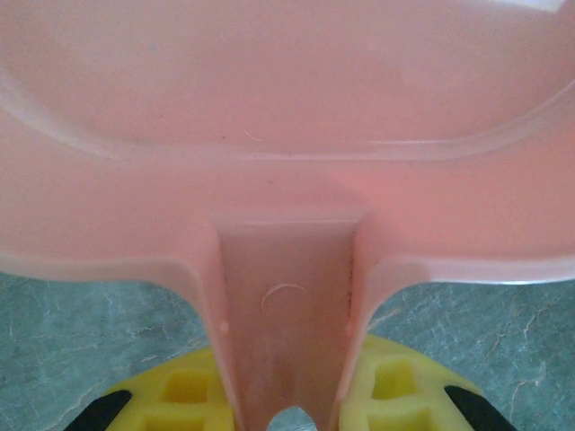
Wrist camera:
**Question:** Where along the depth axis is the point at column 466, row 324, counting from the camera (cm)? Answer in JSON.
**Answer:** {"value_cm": 44.6}

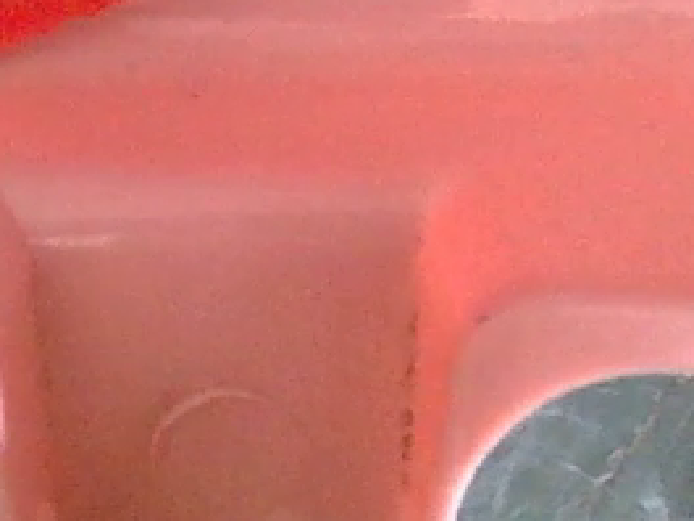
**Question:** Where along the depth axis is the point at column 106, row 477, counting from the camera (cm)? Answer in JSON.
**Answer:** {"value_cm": 6.5}

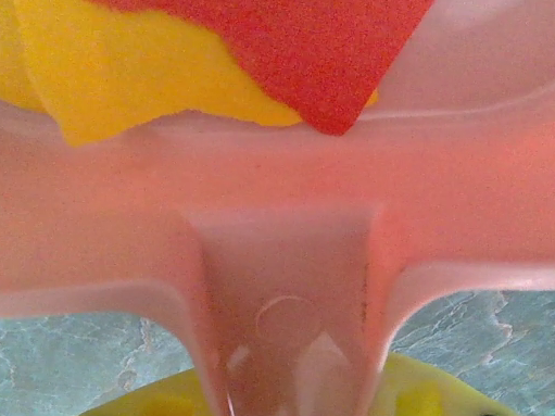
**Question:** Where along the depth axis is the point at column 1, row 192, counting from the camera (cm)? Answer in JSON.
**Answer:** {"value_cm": 6.3}

